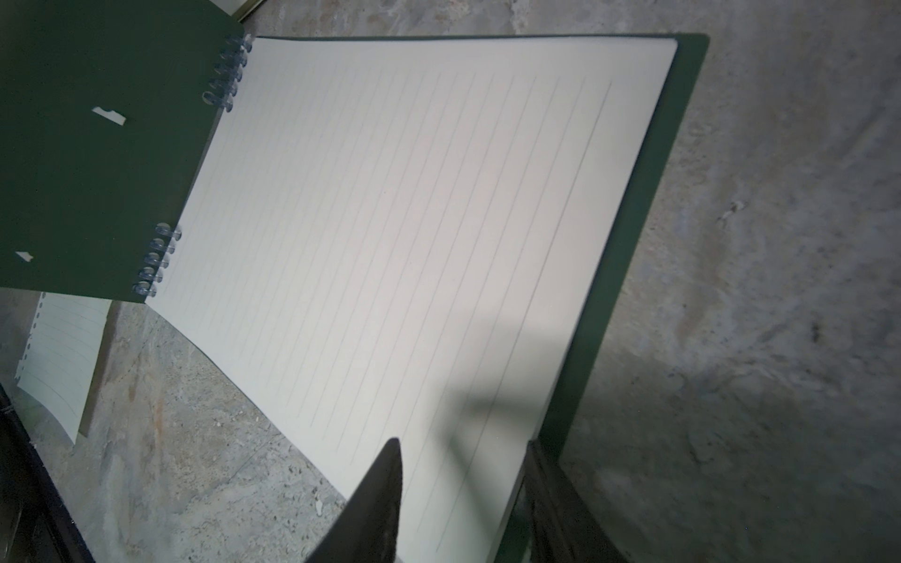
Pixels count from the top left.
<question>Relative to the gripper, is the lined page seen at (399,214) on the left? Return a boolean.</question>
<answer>True</answer>
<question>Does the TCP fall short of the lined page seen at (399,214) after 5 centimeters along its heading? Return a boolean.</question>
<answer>True</answer>
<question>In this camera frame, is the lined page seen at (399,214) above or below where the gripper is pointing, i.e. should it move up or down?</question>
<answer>up</answer>
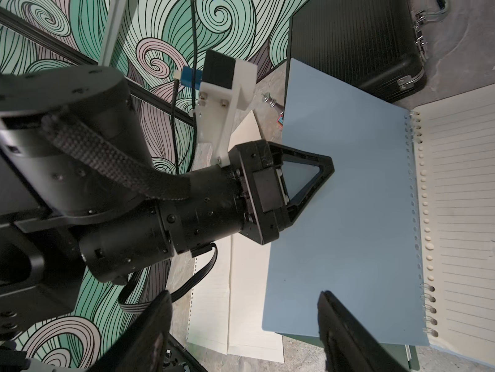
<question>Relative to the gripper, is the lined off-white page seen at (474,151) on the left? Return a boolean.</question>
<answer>False</answer>
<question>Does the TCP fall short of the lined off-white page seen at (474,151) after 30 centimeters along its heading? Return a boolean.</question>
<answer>False</answer>
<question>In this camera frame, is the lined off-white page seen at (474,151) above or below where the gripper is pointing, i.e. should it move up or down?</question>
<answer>up</answer>
